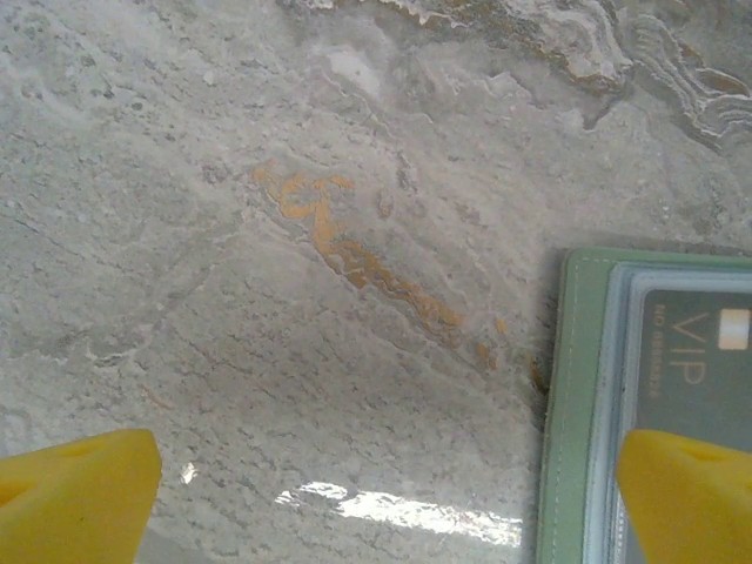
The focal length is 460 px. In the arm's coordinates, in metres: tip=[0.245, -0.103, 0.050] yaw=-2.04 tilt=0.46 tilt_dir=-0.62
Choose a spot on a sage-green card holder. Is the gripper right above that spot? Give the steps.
Sage-green card holder: at (653, 347)
Spot straight below the gripper: (378, 407)
Gap right in the picture ≈ 0.073 m
Gap up in the picture ≈ 0.018 m
Picture right, in the arm's axes = (cos(yaw), sin(yaw)) = (cos(-2.04), sin(-2.04)) = (-0.452, -0.892)
Picture up, in the arm's axes = (-sin(yaw), cos(yaw)) = (0.892, -0.452)
Move = gap right · picture right + gap up · picture up = 0.073 · (-0.452, -0.892) + 0.018 · (0.892, -0.452) = (-0.017, -0.073) m
Target = tip + move = (0.245, -0.103) + (-0.017, -0.073) = (0.228, -0.176) m
Length of the move = √((-0.017)² + (-0.073)²) = 0.075 m
Lined up (within 0.02 m)? 0.075 ≥ 0.02, so no
